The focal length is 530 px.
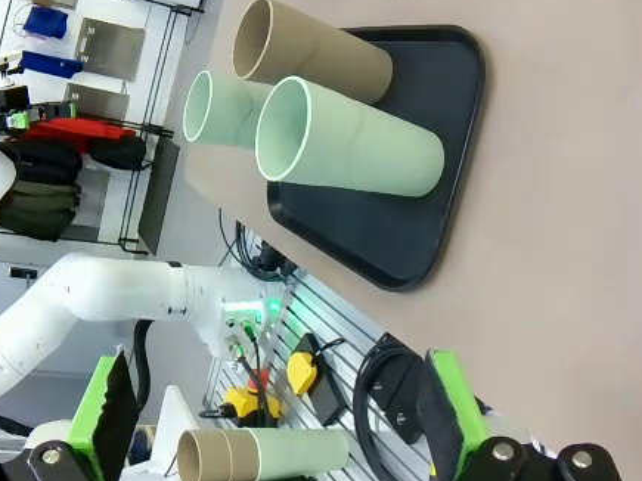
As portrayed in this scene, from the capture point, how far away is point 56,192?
3.579m

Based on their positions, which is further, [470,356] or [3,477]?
[470,356]

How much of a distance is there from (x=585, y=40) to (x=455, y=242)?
208 mm

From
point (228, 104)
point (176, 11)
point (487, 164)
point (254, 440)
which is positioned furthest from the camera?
point (176, 11)

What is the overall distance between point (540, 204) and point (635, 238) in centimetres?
8.8

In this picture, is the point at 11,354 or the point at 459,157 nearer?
the point at 459,157

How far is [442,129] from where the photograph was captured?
49.3cm

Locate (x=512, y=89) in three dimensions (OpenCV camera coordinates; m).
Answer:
(0.167, -0.127, 0.428)

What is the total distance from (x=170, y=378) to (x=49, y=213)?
5.004 feet

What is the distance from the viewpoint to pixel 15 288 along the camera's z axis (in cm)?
351.4

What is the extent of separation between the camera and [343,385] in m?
0.815

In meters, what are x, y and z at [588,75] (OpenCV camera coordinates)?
(0.210, -0.124, 0.367)

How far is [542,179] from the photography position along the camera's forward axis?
15.69 inches

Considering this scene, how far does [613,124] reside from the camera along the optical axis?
0.347m

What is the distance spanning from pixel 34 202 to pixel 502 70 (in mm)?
3801

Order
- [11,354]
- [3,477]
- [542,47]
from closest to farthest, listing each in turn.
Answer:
[3,477] < [542,47] < [11,354]

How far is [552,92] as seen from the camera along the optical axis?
394 millimetres

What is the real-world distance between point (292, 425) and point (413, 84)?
0.636 metres

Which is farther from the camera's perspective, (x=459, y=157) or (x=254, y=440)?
(x=254, y=440)

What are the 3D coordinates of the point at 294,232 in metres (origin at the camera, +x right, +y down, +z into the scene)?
(-0.034, -0.010, 0.681)

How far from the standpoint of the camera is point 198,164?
102.4cm

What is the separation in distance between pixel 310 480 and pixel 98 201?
12.678 feet

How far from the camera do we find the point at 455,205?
18.64 inches
